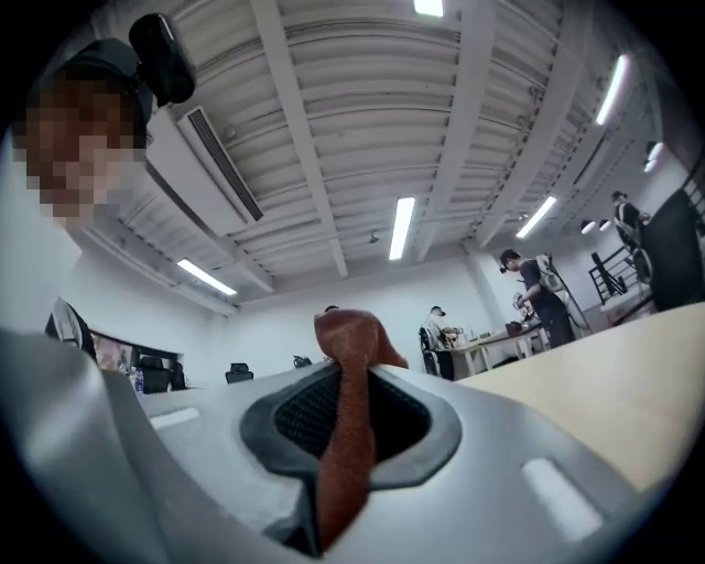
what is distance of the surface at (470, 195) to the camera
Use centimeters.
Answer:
241.6 centimeters
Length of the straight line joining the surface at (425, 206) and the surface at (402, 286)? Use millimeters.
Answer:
1679 millimeters
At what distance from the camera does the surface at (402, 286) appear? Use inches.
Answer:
137.5 inches
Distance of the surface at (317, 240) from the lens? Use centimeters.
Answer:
296.8 centimeters
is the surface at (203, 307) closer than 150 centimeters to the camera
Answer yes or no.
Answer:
no
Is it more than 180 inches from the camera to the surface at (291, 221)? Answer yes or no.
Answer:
no
